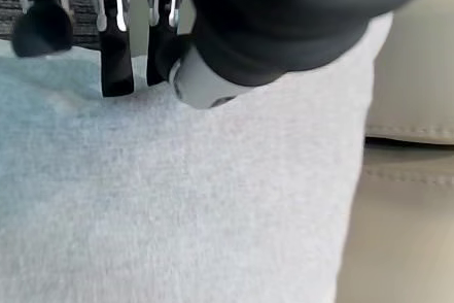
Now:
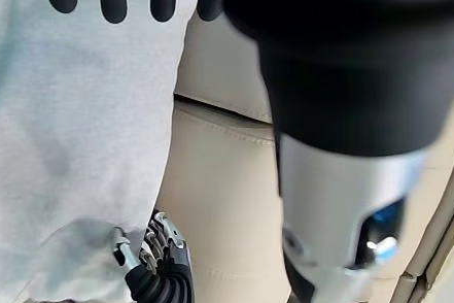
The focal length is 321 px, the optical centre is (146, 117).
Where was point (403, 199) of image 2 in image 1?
on the gripper
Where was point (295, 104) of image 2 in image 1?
on the gripper
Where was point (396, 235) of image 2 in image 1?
on the gripper
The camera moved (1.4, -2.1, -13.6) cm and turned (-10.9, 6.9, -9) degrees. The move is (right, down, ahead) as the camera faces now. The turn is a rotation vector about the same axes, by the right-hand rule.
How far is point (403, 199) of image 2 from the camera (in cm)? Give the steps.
Match in image 1: it moves with the camera, so can't triangulate
Depth by eye ~ 6.7 cm
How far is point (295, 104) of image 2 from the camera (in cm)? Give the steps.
Match in image 1: it moves with the camera, so can't triangulate
Depth by eye ~ 6.4 cm
